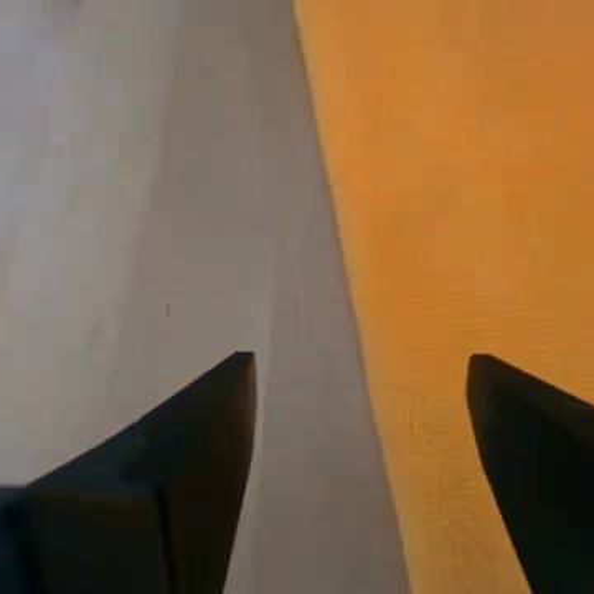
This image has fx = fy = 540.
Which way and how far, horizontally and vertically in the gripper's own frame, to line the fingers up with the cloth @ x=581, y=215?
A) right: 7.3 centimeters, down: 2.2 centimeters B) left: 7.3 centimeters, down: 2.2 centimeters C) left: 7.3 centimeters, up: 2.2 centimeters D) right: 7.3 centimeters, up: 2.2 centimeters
D) right: 7.3 centimeters, up: 2.2 centimeters
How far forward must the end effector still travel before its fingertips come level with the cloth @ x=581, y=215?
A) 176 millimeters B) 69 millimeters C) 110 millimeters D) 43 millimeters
B) 69 millimeters
